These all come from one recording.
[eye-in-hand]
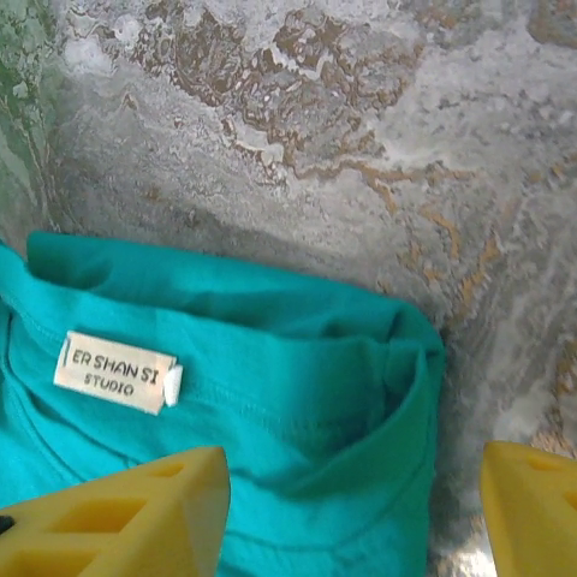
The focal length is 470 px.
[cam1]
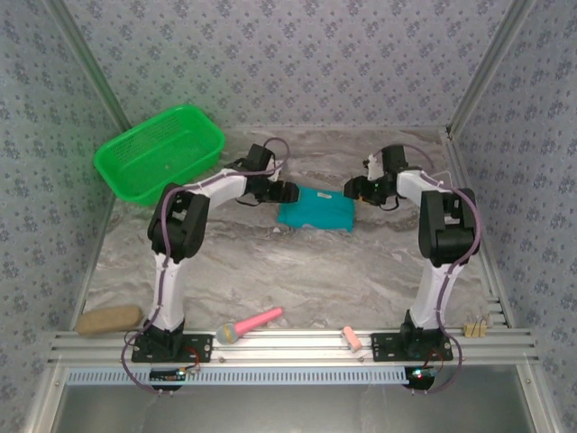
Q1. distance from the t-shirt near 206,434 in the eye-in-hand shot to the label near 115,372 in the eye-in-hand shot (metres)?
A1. approximately 0.034m

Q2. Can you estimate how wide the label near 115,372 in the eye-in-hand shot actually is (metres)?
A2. approximately 0.016m

